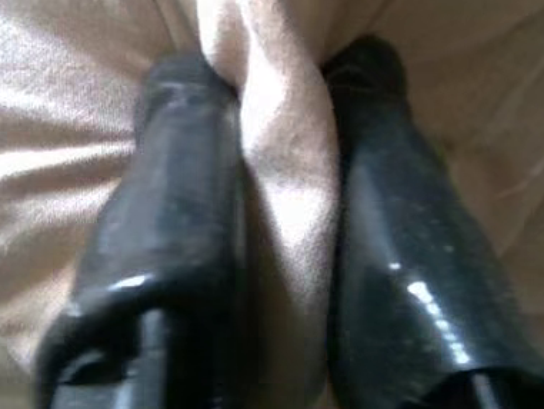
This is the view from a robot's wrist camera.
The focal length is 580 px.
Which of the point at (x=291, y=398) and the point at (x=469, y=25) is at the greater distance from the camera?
the point at (x=469, y=25)
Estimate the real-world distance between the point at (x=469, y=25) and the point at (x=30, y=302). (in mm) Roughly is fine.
~90 mm
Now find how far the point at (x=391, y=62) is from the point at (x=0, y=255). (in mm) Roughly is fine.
~71 mm
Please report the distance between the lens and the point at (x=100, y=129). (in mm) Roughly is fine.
~89 mm
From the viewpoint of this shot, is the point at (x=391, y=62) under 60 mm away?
no
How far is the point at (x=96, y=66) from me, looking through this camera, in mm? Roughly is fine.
~88 mm
